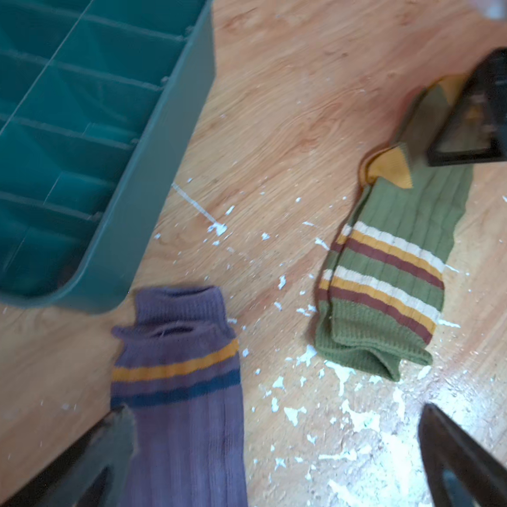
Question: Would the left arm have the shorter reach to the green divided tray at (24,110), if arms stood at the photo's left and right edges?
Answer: yes

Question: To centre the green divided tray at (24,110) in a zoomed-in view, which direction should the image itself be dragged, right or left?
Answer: right

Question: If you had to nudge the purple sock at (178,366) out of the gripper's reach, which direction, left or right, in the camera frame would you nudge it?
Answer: left

